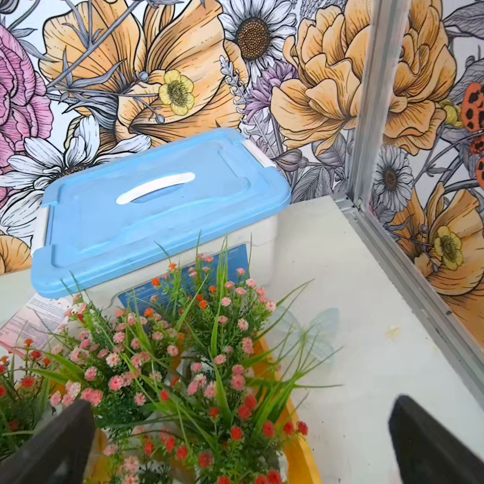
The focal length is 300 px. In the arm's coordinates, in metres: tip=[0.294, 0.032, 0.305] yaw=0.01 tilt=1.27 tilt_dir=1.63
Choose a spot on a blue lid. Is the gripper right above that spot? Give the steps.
Blue lid: at (203, 184)
Where the gripper would land: below the image
Offset right in the image ≈ -0.067 m
Offset up in the image ≈ 0.302 m
Image right, in the arm's axes = (cos(yaw), sin(yaw)) = (cos(0.01), sin(0.01)) = (1.000, 0.010)
Image up, in the arm's axes = (-sin(yaw), cos(yaw)) = (-0.010, 1.000)
Move = offset right × image right + offset up × image up = -0.067 × (1.000, 0.010) + 0.302 × (-0.010, 1.000) = (-0.070, 0.301) m
Goal = tip + move = (0.294, 0.032) + (-0.070, 0.301) = (0.224, 0.333) m
Length of the move = √((-0.070)² + 0.301²) = 0.309 m
Lined up (within 0.02 m)? 0.309 ≥ 0.02, so no
